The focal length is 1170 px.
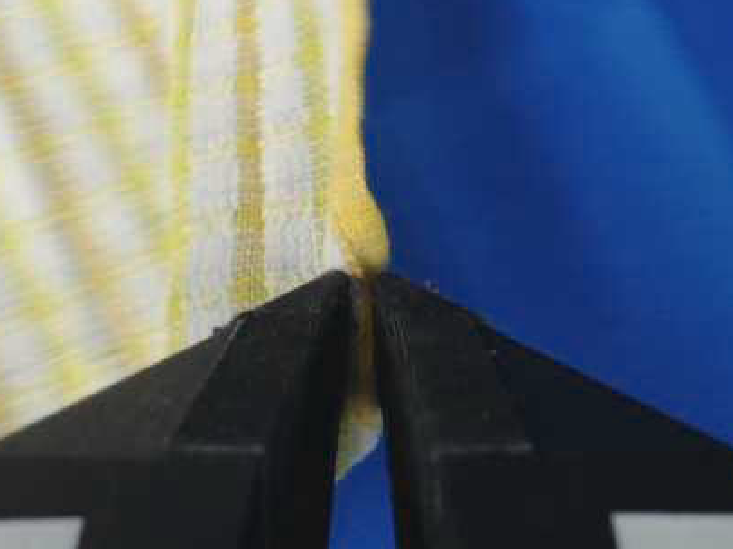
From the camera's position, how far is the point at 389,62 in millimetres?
215

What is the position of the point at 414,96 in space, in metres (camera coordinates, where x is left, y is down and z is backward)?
(-0.009, -0.032, -0.214)

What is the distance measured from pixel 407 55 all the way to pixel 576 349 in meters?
0.062

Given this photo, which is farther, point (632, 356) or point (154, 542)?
point (632, 356)

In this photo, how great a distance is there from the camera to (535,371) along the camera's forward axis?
0.109 metres

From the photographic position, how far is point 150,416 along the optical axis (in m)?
0.095

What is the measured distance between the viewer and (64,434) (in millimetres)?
90

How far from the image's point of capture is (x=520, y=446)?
88 mm

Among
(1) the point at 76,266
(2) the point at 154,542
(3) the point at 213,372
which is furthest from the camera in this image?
(1) the point at 76,266

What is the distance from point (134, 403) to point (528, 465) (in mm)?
34

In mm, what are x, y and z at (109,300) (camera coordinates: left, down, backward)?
(43, 4, -194)

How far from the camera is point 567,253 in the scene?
0.207 m

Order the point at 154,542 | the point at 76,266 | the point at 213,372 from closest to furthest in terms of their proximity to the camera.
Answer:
the point at 154,542 → the point at 213,372 → the point at 76,266

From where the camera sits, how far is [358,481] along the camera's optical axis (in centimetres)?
20.0

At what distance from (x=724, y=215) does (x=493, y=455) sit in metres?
0.134

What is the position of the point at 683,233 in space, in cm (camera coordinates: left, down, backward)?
(-5.6, -0.7, -20.7)

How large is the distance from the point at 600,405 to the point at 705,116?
0.412 feet

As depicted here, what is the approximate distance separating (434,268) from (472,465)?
122 mm

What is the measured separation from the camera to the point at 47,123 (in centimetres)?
20.0

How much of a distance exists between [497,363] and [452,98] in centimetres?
11.0

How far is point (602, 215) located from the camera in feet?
0.682

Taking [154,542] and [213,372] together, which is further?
[213,372]

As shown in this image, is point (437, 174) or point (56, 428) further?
point (437, 174)
